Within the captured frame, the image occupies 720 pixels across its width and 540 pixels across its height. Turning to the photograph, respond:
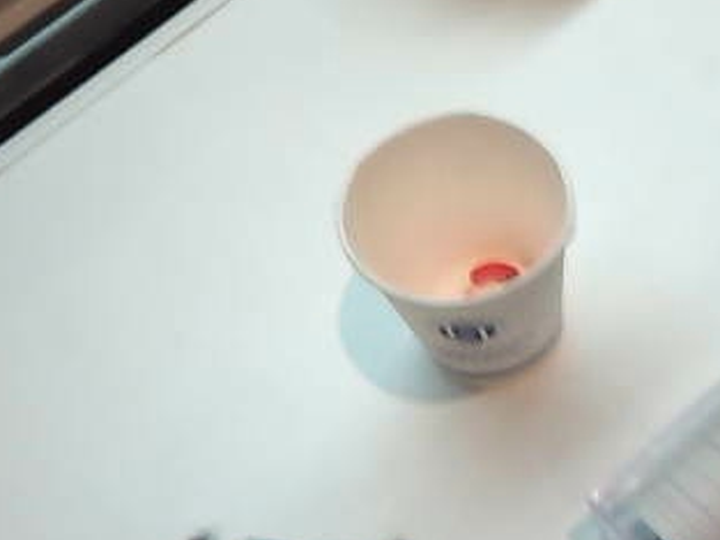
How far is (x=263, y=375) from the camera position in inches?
16.05

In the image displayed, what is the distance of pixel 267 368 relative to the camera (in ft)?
1.342

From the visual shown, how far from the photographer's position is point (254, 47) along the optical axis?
1.630 feet

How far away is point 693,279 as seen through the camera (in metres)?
0.381

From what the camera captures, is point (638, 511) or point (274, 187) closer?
point (638, 511)

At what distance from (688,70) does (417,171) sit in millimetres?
148

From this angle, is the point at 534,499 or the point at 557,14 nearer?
the point at 534,499

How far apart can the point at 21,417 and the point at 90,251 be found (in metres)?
0.075

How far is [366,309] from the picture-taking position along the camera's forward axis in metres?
0.410

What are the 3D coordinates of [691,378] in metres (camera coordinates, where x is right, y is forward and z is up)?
(0.115, 0.364, -0.037)

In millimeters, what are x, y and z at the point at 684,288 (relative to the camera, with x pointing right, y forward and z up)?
(119, 380, -7)

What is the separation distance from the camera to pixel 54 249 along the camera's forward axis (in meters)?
0.465

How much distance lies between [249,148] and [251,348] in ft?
0.325

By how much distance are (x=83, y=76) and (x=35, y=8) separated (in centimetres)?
7.0

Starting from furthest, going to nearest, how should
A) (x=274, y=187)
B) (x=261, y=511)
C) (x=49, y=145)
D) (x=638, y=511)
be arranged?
(x=49, y=145) > (x=274, y=187) > (x=261, y=511) > (x=638, y=511)

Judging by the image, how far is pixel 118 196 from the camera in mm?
471

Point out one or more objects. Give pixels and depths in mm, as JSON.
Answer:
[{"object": "white paper cup", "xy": [458, 235], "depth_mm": 373}]

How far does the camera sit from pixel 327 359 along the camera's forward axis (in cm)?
40.4
